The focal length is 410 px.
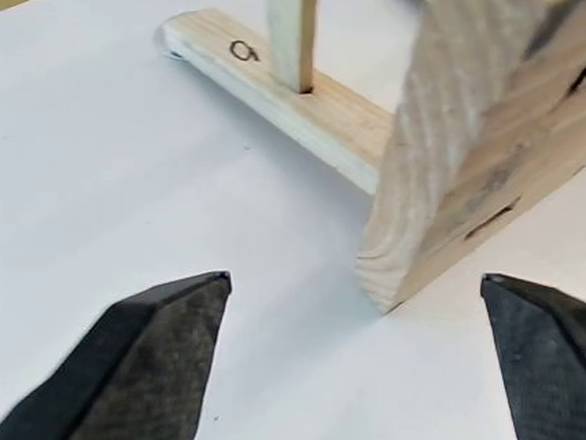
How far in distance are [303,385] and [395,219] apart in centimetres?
7.8

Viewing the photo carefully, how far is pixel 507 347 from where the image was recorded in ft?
0.268

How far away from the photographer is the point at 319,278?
0.193m

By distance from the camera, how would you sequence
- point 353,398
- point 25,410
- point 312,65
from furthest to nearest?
1. point 312,65
2. point 353,398
3. point 25,410

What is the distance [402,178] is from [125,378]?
8.8 cm

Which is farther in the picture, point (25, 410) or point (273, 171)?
point (273, 171)

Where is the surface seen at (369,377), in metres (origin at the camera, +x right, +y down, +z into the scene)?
(0.031, 0.064, 0.163)

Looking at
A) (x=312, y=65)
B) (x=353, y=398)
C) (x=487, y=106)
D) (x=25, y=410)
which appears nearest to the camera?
(x=25, y=410)

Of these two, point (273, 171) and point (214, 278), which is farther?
point (273, 171)

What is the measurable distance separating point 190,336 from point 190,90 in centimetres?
23.1

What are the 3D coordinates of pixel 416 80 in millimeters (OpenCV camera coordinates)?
(29, -32, 95)

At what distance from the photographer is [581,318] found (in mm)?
62

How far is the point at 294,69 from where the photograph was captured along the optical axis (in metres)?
0.227

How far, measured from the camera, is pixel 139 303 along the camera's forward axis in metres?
0.073

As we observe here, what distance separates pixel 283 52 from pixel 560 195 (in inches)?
6.66

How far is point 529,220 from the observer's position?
0.206 m

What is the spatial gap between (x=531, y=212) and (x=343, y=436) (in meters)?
0.149

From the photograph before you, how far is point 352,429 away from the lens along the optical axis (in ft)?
0.499

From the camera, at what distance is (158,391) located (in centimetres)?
7.0

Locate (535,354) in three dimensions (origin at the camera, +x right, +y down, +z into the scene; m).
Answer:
(0.043, 0.024, 0.069)

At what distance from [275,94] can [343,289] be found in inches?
4.60

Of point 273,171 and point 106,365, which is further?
point 273,171

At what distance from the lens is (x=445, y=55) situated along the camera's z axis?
88 mm
